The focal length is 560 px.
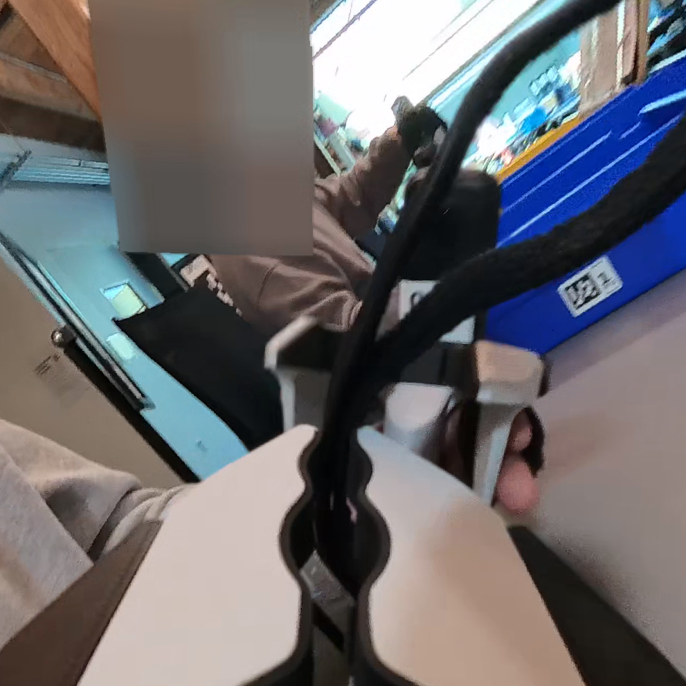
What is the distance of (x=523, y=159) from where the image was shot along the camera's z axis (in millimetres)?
1372

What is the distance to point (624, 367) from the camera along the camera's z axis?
1.258 ft

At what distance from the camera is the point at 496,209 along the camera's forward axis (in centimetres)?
27.6

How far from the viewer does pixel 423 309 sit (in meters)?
0.112

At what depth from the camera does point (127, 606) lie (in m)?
0.072

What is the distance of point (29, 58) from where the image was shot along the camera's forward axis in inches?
176.50

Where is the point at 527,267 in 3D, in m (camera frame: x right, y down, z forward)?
(0.030, -0.011, 0.097)

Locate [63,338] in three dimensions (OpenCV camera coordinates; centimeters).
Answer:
(-40.7, 0.3, 82.7)

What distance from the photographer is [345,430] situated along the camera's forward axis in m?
0.124

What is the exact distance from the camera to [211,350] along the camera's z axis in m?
1.332

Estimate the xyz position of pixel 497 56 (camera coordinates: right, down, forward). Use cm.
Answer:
(2.5, -4.5, 10.5)

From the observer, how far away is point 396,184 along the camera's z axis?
128.8 centimetres
